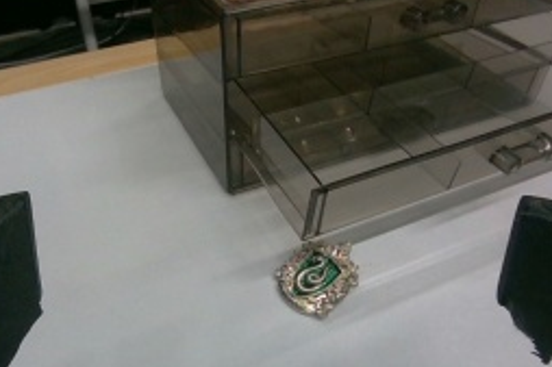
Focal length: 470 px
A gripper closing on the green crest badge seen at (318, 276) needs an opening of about 4 cm.
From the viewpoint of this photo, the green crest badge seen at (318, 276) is 22 cm away.
